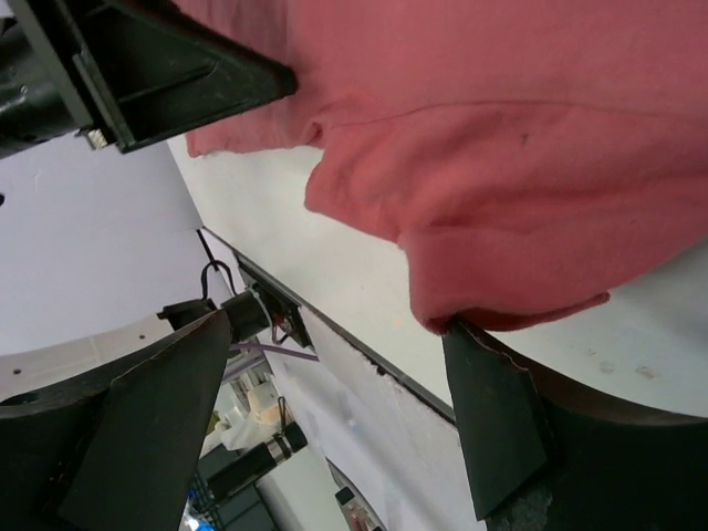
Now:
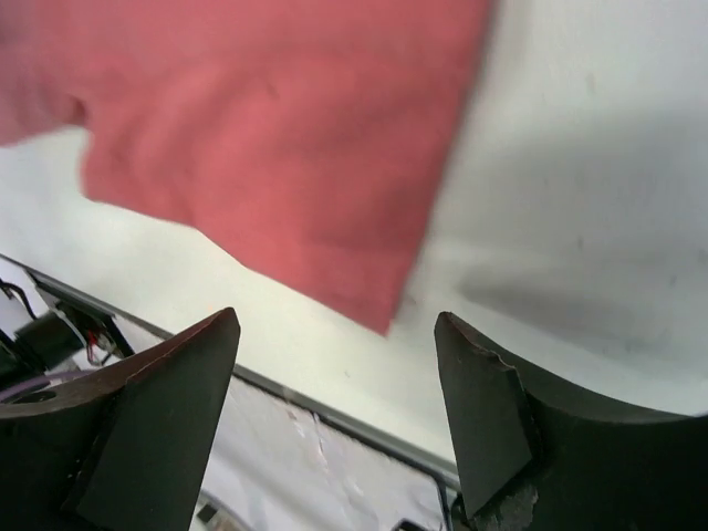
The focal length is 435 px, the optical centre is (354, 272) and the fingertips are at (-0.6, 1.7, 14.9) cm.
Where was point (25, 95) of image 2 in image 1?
[273, 120]
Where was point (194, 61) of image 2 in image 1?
[447, 103]
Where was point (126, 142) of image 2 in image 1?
[353, 165]
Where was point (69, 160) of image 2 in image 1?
[297, 173]
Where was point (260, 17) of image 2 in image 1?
[542, 70]
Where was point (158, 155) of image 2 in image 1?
[384, 181]
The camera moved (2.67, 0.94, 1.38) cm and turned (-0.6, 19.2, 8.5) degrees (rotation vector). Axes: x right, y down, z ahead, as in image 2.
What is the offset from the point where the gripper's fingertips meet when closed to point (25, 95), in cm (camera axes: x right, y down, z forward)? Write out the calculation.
Same point in image 1: (273, 120)
Lens distortion: too large to triangulate
Depth ≈ 26.4 cm
Right of the camera ≈ -20.2 cm
Down from the camera ≈ -10.9 cm
From the fingertips = (right, down, depth) − fingertips = (-20.2, -10.9, 26.4) − (-0.6, 1.7, 14.9) = (-19.6, -12.6, 11.5) cm
Between the fingers? no
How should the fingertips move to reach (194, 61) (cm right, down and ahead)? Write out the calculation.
Same point in image 1: (447, 103)
Lens distortion: small
Without the rotation = (447, 103) rotated by (0.6, -19.2, -8.5) degrees = (274, 98)
Shift in x = 274 − 194 = 80 px
Pixels from centre = 274 − 354 = -80 px
Depth = (focal length × move right − pixels from centre × move ahead) / shift = (435 × 2.67 − (-80) × 1.38) / 80 = (1161.45 − (-110.4)) / 80 = 1271.85 / 80 = 15.9 cm
Right of the camera = (x − centre x) × depth / focal length = (194 − 354) × 15.9 / 435 = -5.8 cm
Down from the camera = (y − centre y) × depth / focal length = (61 − 272) × 15.9 / 435 = -7.7 cm
From the fingertips = (right, down, depth) − fingertips = (-5.8, -7.7, 15.9) − (-0.6, 1.7, 14.9) = (-5.2, -9.4, 1.0) cm
Between the fingers? no
